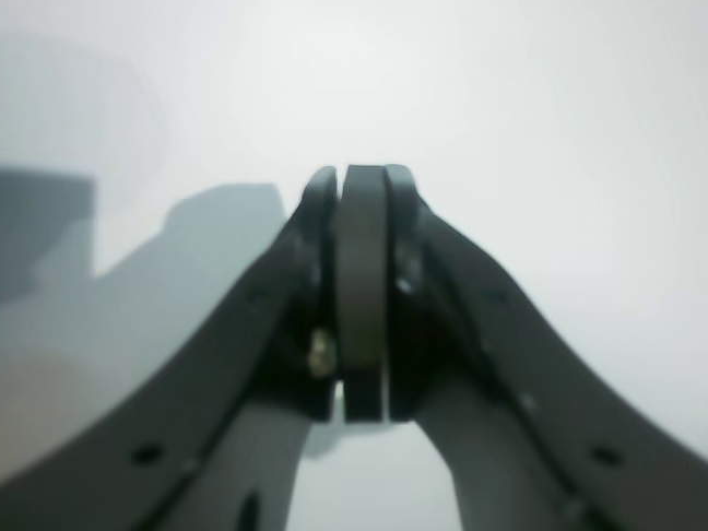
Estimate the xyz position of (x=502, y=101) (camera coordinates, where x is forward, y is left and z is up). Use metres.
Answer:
(0.177, -0.045, 0.050)

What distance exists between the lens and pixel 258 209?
0.169 meters

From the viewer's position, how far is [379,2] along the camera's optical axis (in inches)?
6.38

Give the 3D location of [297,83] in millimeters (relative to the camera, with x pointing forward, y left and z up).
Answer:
(163, 15, 49)

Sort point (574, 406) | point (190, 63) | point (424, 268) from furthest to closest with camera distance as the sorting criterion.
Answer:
1. point (190, 63)
2. point (424, 268)
3. point (574, 406)

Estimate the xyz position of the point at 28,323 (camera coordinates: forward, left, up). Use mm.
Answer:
(164, 84, -15)

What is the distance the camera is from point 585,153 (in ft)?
0.618

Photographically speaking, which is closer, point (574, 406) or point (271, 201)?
point (574, 406)

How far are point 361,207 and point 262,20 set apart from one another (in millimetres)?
85

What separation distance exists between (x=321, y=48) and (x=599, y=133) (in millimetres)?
94

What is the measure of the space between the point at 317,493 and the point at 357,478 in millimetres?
14

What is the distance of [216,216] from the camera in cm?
16.7

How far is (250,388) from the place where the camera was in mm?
69

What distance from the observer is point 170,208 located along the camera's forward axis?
0.539 feet

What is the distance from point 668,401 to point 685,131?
0.336ft

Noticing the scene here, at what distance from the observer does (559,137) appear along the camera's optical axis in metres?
0.185

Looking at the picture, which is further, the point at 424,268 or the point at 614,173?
the point at 614,173

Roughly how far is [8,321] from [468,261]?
12.9 centimetres

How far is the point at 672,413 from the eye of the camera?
224mm

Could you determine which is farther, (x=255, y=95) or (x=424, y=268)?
(x=255, y=95)

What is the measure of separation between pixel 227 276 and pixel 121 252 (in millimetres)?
28

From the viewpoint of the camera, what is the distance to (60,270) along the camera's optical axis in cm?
16.2

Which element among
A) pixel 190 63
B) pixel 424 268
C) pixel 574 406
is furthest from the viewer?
pixel 190 63
